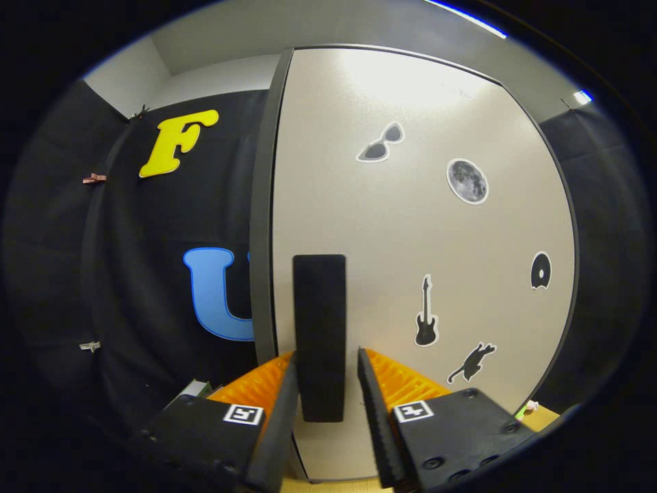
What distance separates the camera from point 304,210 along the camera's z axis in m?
0.156

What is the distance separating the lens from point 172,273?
1.636ft

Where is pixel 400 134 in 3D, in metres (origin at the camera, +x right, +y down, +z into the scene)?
(0.062, -0.112, 0.166)

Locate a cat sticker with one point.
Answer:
[471,363]

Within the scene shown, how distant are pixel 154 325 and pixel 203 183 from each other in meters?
0.496

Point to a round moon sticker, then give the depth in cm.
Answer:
(467, 181), 16.6 cm

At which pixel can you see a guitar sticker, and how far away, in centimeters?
(426, 312), 15.4 centimeters

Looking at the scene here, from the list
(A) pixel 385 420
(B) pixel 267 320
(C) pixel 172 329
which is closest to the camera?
(A) pixel 385 420

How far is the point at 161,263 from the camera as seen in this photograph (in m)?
0.499

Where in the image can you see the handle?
(319, 329)

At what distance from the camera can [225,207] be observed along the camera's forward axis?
0.538m

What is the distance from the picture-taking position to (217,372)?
46.2cm

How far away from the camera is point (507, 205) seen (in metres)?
0.166

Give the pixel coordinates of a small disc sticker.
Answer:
(540, 271)

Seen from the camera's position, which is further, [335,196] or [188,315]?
[188,315]

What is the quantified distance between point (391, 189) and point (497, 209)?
0.111 meters

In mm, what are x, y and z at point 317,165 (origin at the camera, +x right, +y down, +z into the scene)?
(-8, -70, 160)

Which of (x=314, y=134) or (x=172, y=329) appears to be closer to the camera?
(x=314, y=134)

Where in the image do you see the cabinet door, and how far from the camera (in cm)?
(418, 226), 16.1 cm

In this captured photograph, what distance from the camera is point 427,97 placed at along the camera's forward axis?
174 millimetres

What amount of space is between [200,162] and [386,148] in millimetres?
606

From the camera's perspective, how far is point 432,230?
0.161 metres

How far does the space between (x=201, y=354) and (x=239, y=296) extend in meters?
0.235
